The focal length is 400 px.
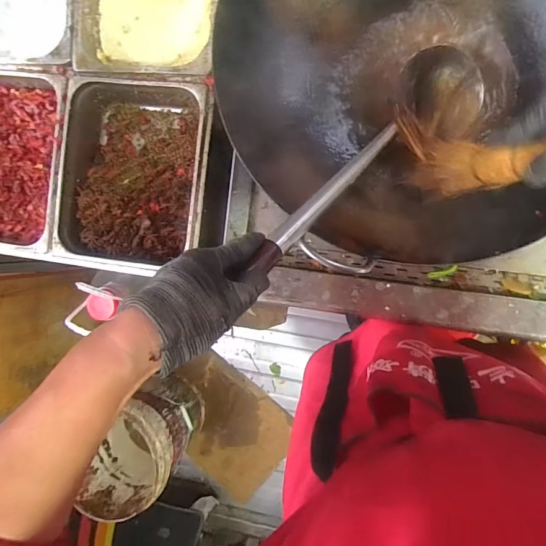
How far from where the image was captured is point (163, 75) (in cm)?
67.0

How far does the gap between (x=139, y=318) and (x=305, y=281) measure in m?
0.383

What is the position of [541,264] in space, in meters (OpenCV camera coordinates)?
(0.404, -0.013, 0.593)

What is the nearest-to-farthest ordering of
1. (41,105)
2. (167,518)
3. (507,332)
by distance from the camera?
(507,332), (41,105), (167,518)

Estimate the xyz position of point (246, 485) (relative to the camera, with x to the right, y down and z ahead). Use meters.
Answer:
(-0.094, 0.795, 1.576)

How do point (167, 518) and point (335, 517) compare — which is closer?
point (335, 517)

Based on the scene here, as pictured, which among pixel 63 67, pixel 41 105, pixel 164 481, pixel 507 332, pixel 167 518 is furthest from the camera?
pixel 167 518

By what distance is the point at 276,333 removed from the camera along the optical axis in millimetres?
1402

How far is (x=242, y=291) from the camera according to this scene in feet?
1.020

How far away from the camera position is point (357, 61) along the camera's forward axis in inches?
21.83

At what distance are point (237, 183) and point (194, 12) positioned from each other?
0.350 m

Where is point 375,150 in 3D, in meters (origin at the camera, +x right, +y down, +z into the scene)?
(0.121, -0.145, 0.465)

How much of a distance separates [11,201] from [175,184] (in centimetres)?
35.2

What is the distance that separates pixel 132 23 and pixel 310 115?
43.5cm

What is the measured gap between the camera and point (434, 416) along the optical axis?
1.289 ft

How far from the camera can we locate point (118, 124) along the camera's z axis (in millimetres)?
784

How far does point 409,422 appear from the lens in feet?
1.315

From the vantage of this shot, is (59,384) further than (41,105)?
No

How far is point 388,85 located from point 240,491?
1532mm

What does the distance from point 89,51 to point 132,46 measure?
3.00 inches

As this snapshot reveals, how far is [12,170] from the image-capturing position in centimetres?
81.1

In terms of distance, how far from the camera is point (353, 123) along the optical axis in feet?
1.887

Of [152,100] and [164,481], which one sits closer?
[152,100]
